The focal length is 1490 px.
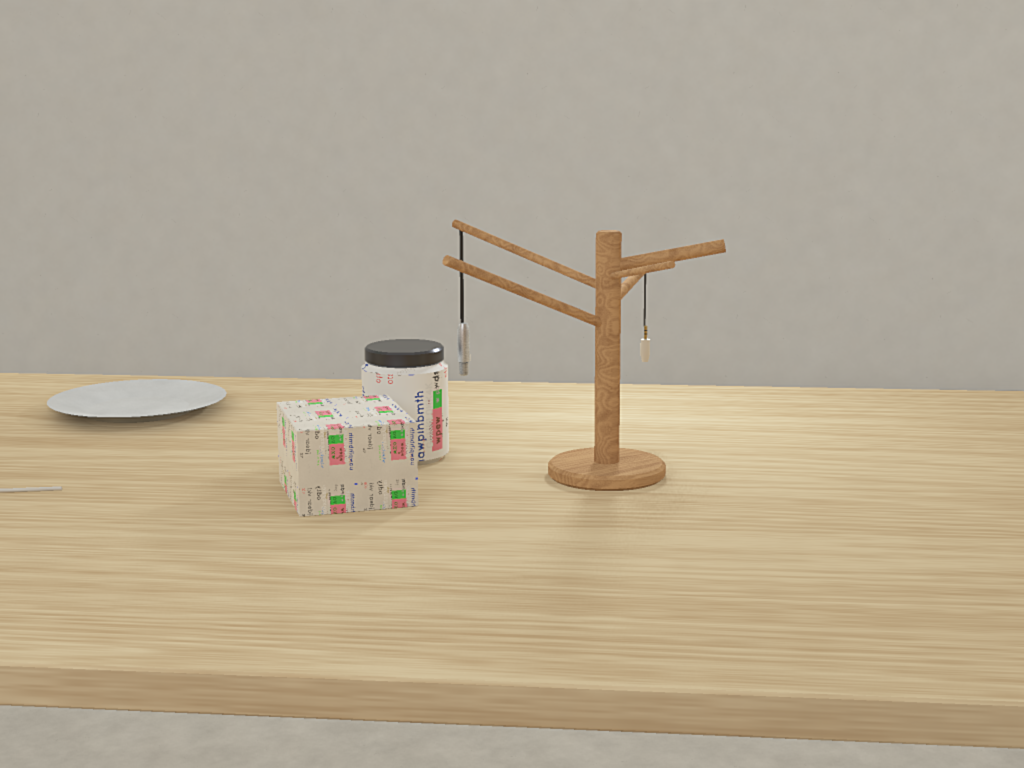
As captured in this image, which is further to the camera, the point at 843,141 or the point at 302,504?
the point at 843,141

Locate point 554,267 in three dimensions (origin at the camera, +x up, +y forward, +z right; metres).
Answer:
(0.107, 1.365, 0.039)

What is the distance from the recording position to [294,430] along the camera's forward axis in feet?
4.10

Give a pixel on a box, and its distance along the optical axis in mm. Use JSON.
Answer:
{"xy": [347, 455], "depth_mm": 1253}

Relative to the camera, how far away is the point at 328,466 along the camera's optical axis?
4.102 ft

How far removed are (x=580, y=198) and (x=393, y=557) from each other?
151.33 inches

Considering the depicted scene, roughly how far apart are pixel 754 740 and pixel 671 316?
270.3 cm

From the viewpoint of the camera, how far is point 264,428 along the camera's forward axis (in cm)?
156.1

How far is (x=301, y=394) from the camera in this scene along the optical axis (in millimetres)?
1723

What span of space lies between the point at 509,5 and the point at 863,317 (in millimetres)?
1547

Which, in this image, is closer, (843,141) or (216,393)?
(216,393)

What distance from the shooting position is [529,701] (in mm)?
915

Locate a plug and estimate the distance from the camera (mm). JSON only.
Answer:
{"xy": [463, 348], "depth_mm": 1442}

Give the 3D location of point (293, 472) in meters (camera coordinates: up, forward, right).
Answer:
(-0.076, 1.270, -0.187)

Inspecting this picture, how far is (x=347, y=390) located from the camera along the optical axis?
174.3 centimetres

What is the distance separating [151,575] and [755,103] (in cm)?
398.6

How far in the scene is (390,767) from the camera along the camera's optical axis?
7.562ft

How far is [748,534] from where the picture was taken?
1201mm
